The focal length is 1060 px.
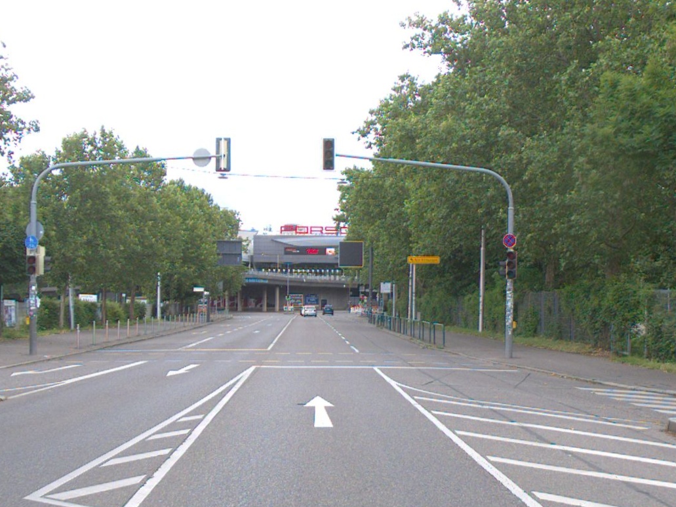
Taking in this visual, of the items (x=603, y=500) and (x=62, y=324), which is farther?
(x=62, y=324)

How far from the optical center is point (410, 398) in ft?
59.8

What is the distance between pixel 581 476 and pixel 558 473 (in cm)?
25

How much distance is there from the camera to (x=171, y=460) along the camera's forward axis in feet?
35.4

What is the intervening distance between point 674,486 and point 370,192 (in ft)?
208

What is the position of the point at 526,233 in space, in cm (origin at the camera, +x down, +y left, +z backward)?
(-68, -697, -3926)

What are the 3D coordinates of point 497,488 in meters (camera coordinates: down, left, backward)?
(1.95, -1.40, -9.17)

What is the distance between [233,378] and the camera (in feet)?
76.6

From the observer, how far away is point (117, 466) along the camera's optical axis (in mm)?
10329

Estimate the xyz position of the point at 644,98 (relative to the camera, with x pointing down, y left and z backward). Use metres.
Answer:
(-3.47, -7.22, -25.07)

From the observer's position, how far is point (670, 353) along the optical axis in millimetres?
30800

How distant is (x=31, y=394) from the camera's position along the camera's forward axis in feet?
61.3

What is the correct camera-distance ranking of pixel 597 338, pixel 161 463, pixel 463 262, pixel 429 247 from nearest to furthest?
pixel 161 463, pixel 597 338, pixel 429 247, pixel 463 262

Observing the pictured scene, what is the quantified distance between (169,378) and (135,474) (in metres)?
13.6

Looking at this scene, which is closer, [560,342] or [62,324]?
[560,342]

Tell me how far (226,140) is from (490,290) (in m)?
29.2

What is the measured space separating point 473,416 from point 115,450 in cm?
595

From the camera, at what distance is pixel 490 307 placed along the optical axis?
2249 inches

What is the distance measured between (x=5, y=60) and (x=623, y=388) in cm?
2369

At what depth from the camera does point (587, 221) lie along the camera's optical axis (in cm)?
3310

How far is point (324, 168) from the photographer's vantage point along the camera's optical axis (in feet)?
109

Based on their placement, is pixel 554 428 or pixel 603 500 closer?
pixel 603 500

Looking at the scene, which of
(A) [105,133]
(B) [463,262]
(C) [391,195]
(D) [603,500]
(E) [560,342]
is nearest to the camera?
(D) [603,500]
